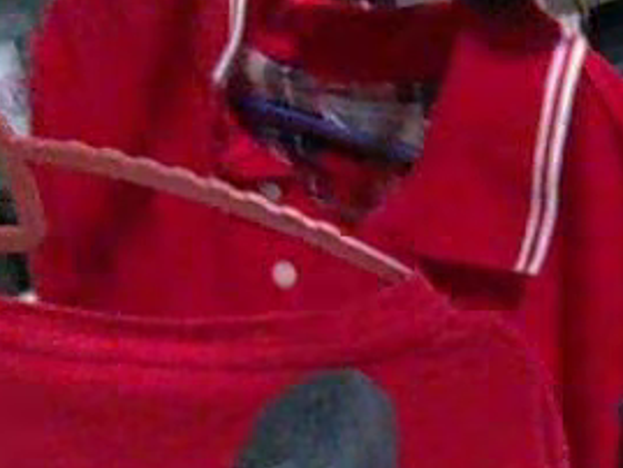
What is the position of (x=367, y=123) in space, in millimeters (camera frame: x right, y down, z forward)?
(22, -40, 360)

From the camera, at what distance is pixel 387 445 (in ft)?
0.302

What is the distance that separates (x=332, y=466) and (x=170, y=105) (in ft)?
1.047

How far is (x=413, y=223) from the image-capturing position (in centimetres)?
31.5

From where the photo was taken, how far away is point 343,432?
0.083 meters

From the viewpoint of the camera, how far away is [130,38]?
386 millimetres

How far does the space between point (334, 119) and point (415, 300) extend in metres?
0.128

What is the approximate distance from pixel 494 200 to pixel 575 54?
2.05 inches

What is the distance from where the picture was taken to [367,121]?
1.181ft

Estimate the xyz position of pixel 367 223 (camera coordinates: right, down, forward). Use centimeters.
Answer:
(1.9, -0.3, 32.3)

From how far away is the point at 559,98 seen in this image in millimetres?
298

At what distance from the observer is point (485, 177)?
0.307 m

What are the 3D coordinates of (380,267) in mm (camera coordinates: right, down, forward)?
(22, 11, 295)

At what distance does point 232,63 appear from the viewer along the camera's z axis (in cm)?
36.7

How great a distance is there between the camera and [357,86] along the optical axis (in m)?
0.365
